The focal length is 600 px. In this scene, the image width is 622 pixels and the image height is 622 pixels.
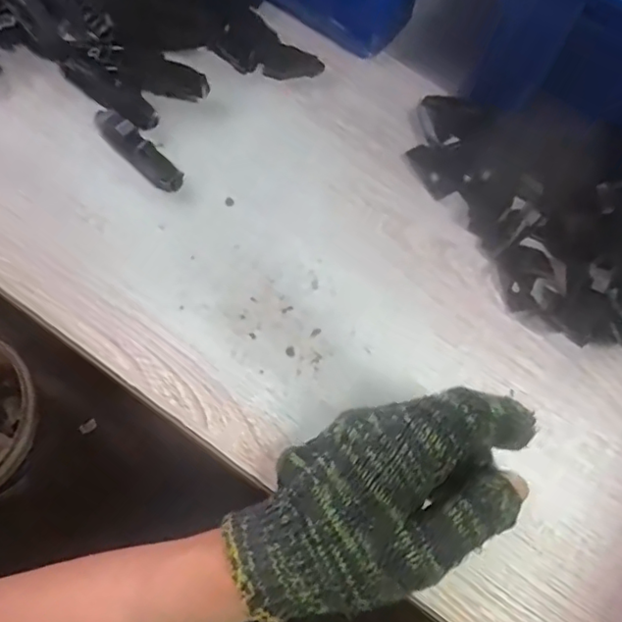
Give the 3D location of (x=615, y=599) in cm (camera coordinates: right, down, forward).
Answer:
(16.7, 16.0, 33.5)

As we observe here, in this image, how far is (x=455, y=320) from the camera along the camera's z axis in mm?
396

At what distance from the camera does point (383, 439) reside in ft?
0.891

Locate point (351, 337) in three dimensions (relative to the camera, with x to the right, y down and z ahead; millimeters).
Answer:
(25, 18, 384)

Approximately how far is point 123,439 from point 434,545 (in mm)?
1001

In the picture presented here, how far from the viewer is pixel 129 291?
1.246ft

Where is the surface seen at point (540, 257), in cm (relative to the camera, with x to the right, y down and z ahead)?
(14.4, -3.3, 39.9)

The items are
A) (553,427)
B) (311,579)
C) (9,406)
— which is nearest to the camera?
(311,579)

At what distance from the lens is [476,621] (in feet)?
1.055

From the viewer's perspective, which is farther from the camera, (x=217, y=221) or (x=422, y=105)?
(x=422, y=105)

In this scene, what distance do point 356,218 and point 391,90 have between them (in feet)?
0.357

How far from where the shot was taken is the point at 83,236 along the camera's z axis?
1.263ft

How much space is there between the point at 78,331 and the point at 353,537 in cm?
20.9

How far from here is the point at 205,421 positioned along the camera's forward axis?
35.3cm

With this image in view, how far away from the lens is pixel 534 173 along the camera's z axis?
1.377ft

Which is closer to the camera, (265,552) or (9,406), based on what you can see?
(265,552)

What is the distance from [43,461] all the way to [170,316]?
2.870 ft

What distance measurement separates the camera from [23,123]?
42.7 cm

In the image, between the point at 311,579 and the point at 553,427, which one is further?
the point at 553,427

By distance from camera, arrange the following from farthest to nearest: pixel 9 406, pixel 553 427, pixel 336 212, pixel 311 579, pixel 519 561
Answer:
pixel 9 406 > pixel 336 212 > pixel 553 427 > pixel 519 561 > pixel 311 579

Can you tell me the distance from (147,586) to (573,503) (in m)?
0.246

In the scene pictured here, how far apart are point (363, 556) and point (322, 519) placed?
2.4 cm

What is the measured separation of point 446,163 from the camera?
1.427ft
